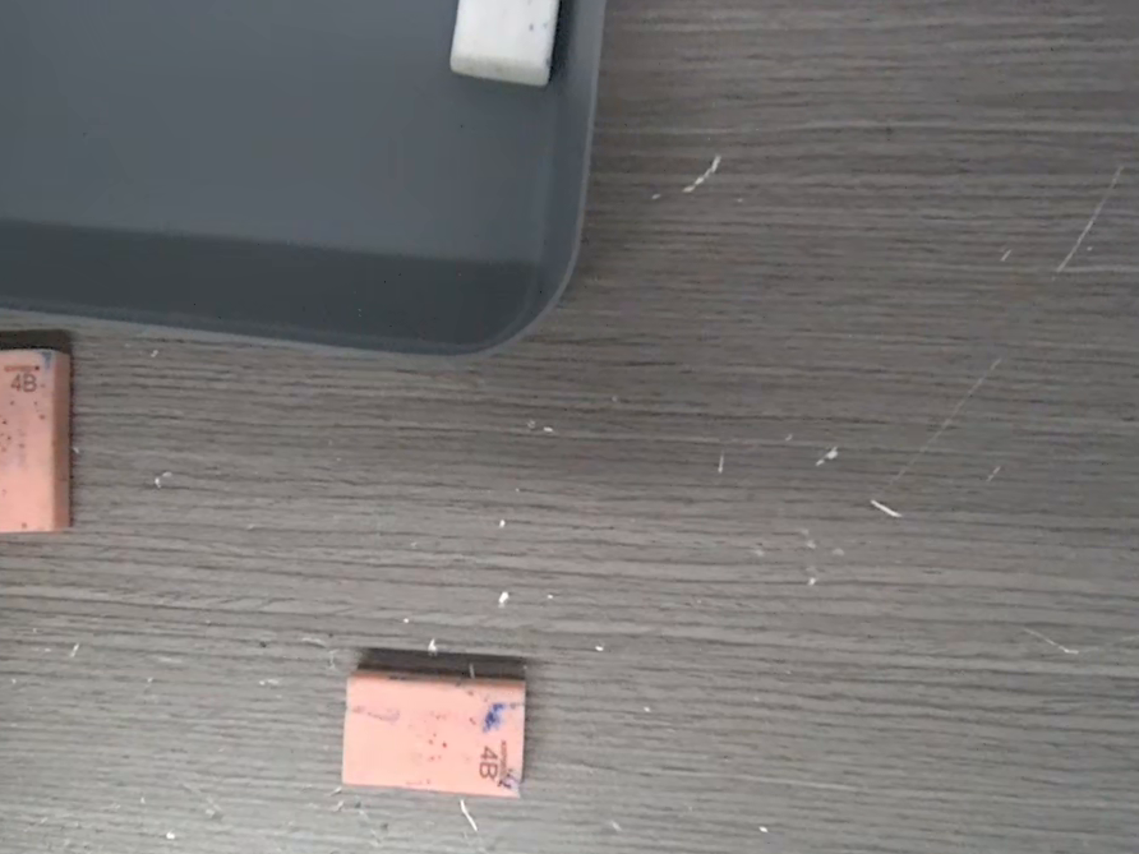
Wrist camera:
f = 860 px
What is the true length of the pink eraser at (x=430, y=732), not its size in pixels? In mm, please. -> about 44 millimetres
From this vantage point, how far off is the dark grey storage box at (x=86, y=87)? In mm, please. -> about 232 millimetres
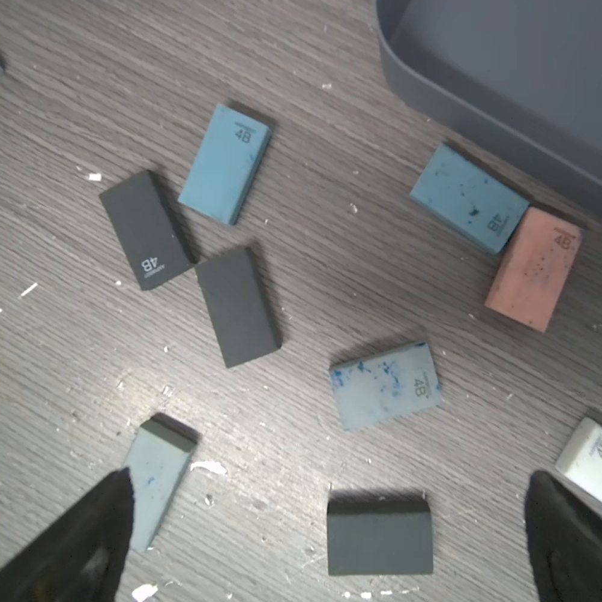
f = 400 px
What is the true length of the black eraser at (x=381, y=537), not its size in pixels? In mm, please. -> about 45 millimetres
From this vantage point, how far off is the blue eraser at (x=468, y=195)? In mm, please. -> about 170 millimetres
